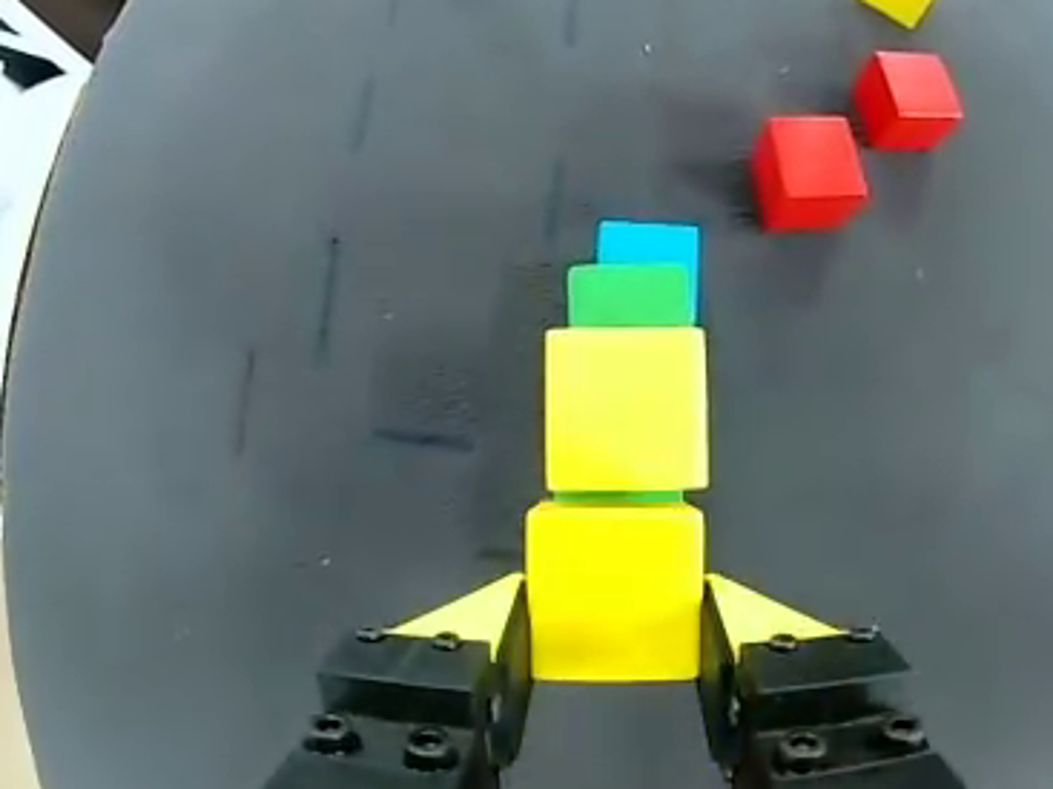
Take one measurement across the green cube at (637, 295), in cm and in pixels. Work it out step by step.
Actual size ≈ 3.0 cm
Edge pixels: (569, 295), (690, 295)
Size in pixels = 690 − 569 = 121 px
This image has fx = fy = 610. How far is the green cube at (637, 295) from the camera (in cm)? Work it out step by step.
Distance = focal length × actual size / size in pixels = 610 × 3.0 / 121 = 15.1 cm
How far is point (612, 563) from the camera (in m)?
0.107
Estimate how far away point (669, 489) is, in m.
0.103
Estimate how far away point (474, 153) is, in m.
0.219
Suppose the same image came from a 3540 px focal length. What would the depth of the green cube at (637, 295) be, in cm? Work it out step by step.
Distance = focal length × actual size / size in pixels = 3540 × 3.0 / 121 = 87.8 cm
